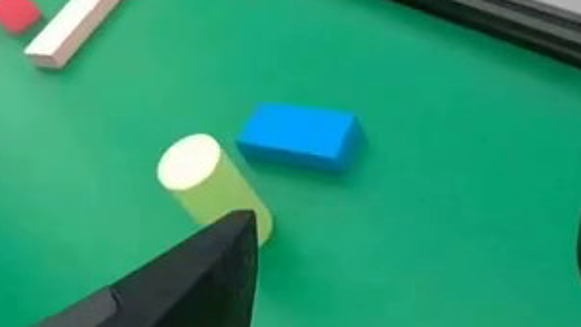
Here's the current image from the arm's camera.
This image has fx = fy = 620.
* **estimated depth of the blue block at (x=299, y=134) (mm):** 318
* **estimated depth of the yellow cylinder at (x=209, y=184) (mm):** 262
* **estimated depth of the spot at (x=417, y=60) (mm):** 347
* **estimated depth of the spot at (x=516, y=163) (mm):** 282
* **estimated depth of the spot at (x=27, y=276) (mm):** 337
* **estimated depth of the spot at (x=188, y=180) (mm):** 260
* **depth at the spot at (x=509, y=245) (mm):** 258
